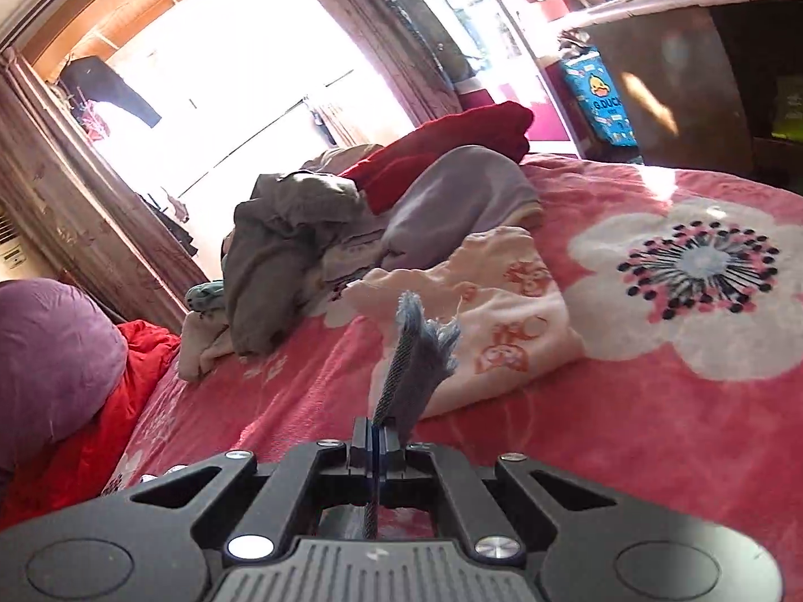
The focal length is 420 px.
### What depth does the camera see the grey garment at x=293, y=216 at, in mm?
I'd estimate 616 mm.

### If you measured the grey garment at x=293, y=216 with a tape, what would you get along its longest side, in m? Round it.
I'd say 0.27 m.

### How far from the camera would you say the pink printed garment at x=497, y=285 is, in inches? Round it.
13 in, roughly.

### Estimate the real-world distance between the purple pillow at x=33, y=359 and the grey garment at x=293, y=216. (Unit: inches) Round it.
About 22 in, straight-line.

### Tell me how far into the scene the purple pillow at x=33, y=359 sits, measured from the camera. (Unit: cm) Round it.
It's 58 cm away.

